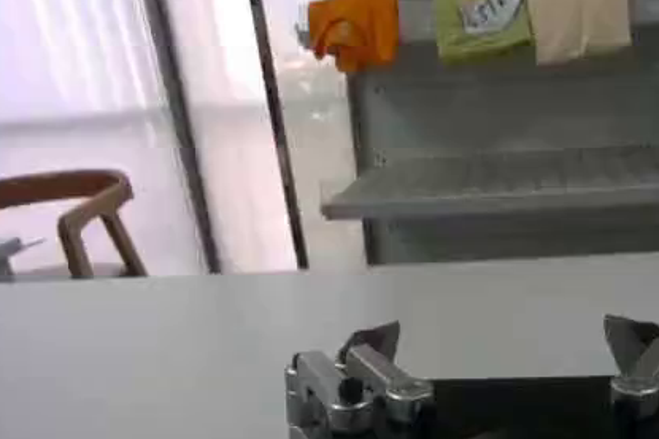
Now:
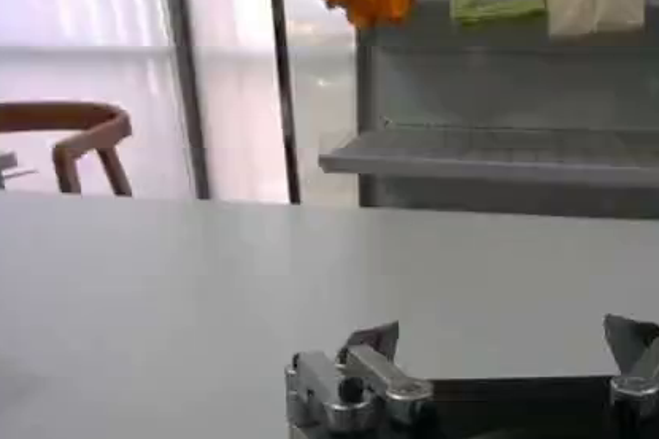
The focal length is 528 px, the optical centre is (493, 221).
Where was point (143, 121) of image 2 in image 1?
[145, 181]
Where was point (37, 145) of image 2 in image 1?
[42, 219]
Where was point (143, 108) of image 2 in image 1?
[143, 170]
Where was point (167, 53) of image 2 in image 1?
[163, 111]
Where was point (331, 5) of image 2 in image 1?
[319, 56]
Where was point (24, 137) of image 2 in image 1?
[30, 211]
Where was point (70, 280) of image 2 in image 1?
[81, 379]
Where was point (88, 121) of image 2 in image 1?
[90, 188]
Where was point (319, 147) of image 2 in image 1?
[320, 193]
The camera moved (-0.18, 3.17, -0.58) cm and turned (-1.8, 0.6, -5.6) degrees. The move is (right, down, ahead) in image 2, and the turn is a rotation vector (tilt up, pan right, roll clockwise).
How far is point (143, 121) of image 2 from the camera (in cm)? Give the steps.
Same point in image 1: (145, 181)
Lens distortion: small
Without the rotation = (145, 181) rotated by (1.8, -0.6, 5.6) degrees = (142, 130)
Parallax in y = 130 - 121 = 9 px, too small to triangulate
Estimated depth ≈ 183.4 cm
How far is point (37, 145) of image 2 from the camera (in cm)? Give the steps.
Same point in image 1: (42, 219)
Lens distortion: too large to triangulate
Estimated depth ≈ 180.2 cm
